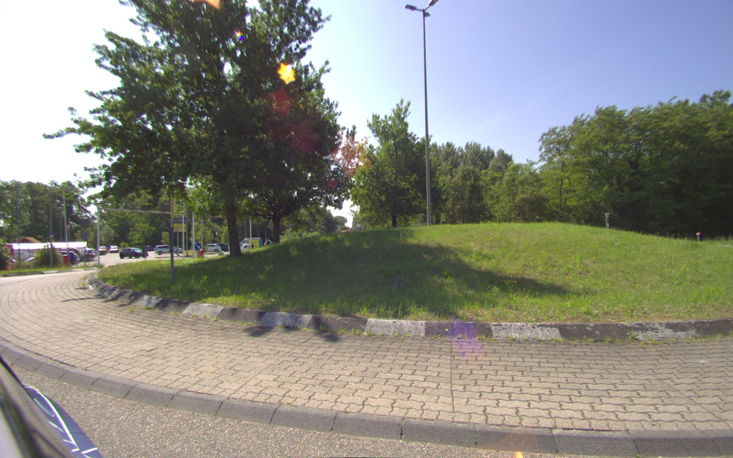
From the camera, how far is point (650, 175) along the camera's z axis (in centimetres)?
3746

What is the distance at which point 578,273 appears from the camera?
7932 millimetres

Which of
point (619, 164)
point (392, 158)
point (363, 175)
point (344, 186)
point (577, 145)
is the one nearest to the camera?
point (344, 186)

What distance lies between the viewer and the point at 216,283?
8.76 metres

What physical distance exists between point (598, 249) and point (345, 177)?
14.6 m

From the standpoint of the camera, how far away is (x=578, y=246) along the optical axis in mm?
9695

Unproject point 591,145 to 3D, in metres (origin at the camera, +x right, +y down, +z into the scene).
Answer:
(24.05, -8.30, 39.68)

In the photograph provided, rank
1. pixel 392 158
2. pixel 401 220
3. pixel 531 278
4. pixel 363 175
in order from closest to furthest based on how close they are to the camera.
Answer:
pixel 531 278 → pixel 363 175 → pixel 392 158 → pixel 401 220

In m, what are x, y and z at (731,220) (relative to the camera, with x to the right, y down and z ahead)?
(38.74, -0.78, 39.82)

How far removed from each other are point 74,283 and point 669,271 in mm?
14385

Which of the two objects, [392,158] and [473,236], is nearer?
[473,236]

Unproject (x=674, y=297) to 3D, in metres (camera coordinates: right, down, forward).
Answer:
(4.96, 1.07, 6.02)

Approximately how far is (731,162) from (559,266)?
1804 inches

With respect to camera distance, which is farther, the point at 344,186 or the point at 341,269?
the point at 344,186

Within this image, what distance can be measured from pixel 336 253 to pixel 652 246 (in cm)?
831

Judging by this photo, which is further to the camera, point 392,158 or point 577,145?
point 577,145

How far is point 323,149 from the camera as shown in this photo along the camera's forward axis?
12596mm

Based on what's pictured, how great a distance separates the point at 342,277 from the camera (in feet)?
28.7

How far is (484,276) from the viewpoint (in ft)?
26.1

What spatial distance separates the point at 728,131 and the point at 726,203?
23.5 ft

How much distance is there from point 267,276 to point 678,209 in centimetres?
4338

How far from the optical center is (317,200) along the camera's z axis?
2402 centimetres

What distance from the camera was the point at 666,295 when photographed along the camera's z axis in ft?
20.8
